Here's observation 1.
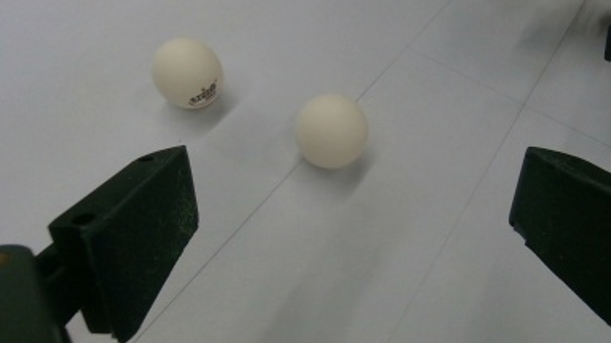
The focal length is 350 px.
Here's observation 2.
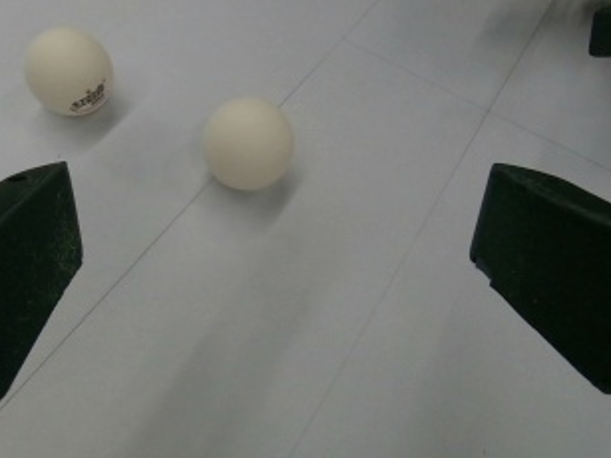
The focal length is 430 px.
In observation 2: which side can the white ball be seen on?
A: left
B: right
A: left

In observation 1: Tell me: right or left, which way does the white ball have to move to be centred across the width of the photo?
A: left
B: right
B: right

